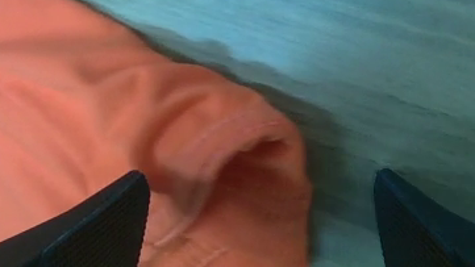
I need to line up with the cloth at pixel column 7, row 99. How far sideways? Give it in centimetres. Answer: 9.5 centimetres left
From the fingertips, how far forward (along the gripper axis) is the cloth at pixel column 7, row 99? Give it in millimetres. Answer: 47 millimetres
